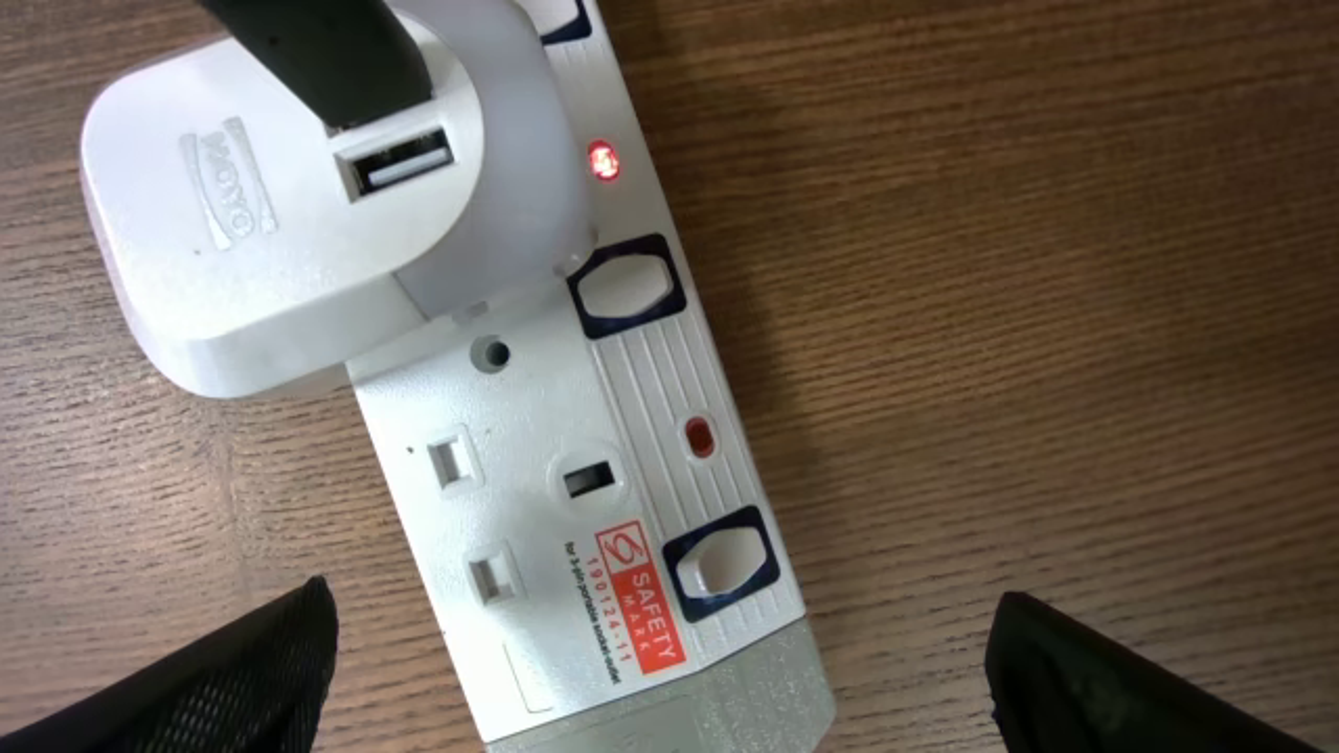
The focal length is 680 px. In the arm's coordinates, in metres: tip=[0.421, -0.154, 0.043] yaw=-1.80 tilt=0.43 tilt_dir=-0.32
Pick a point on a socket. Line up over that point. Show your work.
Socket: at (605, 526)
Spot straight below the gripper: (656, 568)
Offset right in the picture ~ -0.009 m
Offset up in the picture ~ 0.007 m
Picture right, in the arm's axes = (cos(yaw), sin(yaw)) = (cos(-1.80), sin(-1.80)) = (-0.227, -0.974)
Picture up, in the arm's axes = (-sin(yaw), cos(yaw)) = (0.974, -0.227)
Move = offset right * picture right + offset up * picture up = -0.009 * (-0.227, -0.974) + 0.007 * (0.974, -0.227) = (0.009, 0.007) m
Target = tip + move = (0.421, -0.154) + (0.009, 0.007) = (0.430, -0.147) m
Distance to move = sqrt(0.009**2 + 0.007**2) = 0.011 m
Lined up to begin with (within 0.02 m)? 0.011 < 0.02, so yes
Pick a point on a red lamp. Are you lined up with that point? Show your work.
Red lamp: at (603, 160)
Spot straight below the gripper: (656, 568)
Offset right in the picture ~ -0.010 m
Offset up in the picture ~ 0.072 m
Picture right, in the arm's axes = (cos(yaw), sin(yaw)) = (cos(-1.80), sin(-1.80)) = (-0.227, -0.974)
Picture up, in the arm's axes = (-sin(yaw), cos(yaw)) = (0.974, -0.227)
Move = offset right * picture right + offset up * picture up = -0.010 * (-0.227, -0.974) + 0.072 * (0.974, -0.227) = (0.072, -0.007) m
Target = tip + move = (0.421, -0.154) + (0.072, -0.007) = (0.493, -0.161) m
Distance to move = sqrt(0.072**2 + (-0.007)**2) = 0.072 m
Lined up (within 0.02 m)? 0.072 >= 0.02, so no
